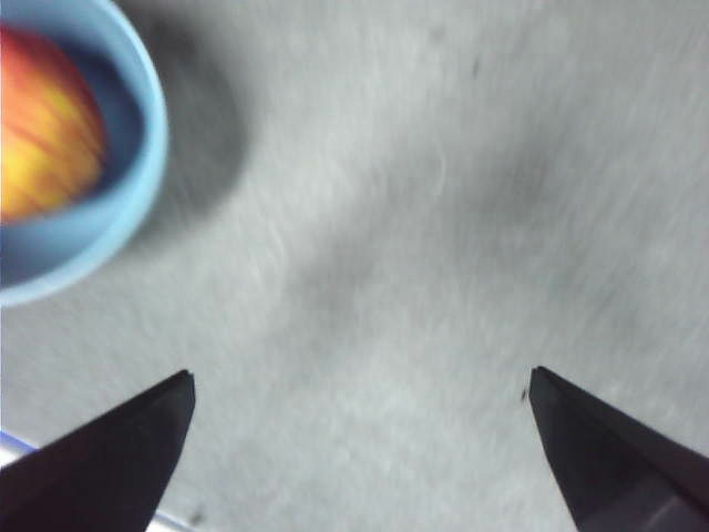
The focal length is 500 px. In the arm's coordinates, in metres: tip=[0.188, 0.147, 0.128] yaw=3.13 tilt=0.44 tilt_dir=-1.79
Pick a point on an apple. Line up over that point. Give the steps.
Apple: at (52, 155)
Spot straight below the gripper: (340, 341)
Offset right in the picture: about -0.099 m
Offset up in the picture: about 0.066 m
Picture right, in the arm's axes = (cos(yaw), sin(yaw)) = (cos(3.13), sin(3.13)) = (-1.000, 0.012)
Picture up, in the arm's axes = (-sin(yaw), cos(yaw)) = (-0.012, -1.000)
Move = offset right * picture right + offset up * picture up = -0.099 * (-1.000, 0.012) + 0.066 * (-0.012, -1.000) = (0.098, -0.067) m
New position = tip + move = (0.188, 0.147) + (0.098, -0.067) = (0.286, 0.080) m
Distance to move = sqrt(0.098^2 + (-0.067)^2) = 0.119 m
Lined up already (within 0.02 m)? 0.119 >= 0.02, so no
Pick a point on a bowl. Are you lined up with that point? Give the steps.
Bowl: at (92, 24)
Spot straight below the gripper: (340, 341)
Offset right in the picture: about -0.098 m
Offset up in the picture: about 0.123 m
Picture right, in the arm's axes = (cos(yaw), sin(yaw)) = (cos(3.13), sin(3.13)) = (-1.000, 0.012)
Picture up, in the arm's axes = (-sin(yaw), cos(yaw)) = (-0.012, -1.000)
Move = offset right * picture right + offset up * picture up = -0.098 * (-1.000, 0.012) + 0.123 * (-0.012, -1.000) = (0.097, -0.124) m
New position = tip + move = (0.188, 0.147) + (0.097, -0.124) = (0.285, 0.023) m
Distance to move = sqrt(0.097^2 + (-0.124)^2) = 0.157 m
Lined up (within 0.02 m)? 0.157 >= 0.02, so no
